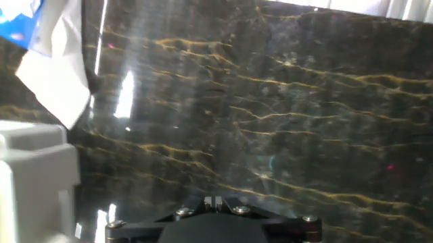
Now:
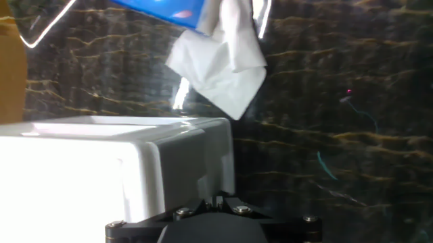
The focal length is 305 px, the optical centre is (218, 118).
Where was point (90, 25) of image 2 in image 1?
out of view
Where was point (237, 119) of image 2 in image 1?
[69, 127]
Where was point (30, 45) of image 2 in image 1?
out of view
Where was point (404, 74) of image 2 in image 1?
[188, 102]
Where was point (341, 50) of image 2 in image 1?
[147, 78]
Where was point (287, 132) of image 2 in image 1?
[108, 141]
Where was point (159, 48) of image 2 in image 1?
[11, 60]
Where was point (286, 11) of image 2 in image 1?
[109, 42]
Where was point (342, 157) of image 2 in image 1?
[146, 164]
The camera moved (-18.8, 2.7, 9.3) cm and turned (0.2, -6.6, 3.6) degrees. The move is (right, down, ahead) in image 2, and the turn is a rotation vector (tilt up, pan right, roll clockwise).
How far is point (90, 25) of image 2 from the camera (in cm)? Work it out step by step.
In image 1: out of view, so can't triangulate
Depth by eye ≈ 45.1 cm
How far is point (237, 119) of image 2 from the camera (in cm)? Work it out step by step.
In image 1: (69, 127)
Lens distortion: small
Corrected for the turn = (69, 127) rotated by (-0.2, 6.6, -3.6) degrees = (111, 135)
Shift in x = 111 - 237 = -126 px
Pixels from centre = 111 - 218 = -107 px
Depth = (focal length × move right - pixels from centre × move ahead) / shift = (305 × (-18.8) - (-107) × 9.3) / (-126) = (-5734 - (-995.1)) / (-126) = -4738.9 / (-126) = 37.6 cm
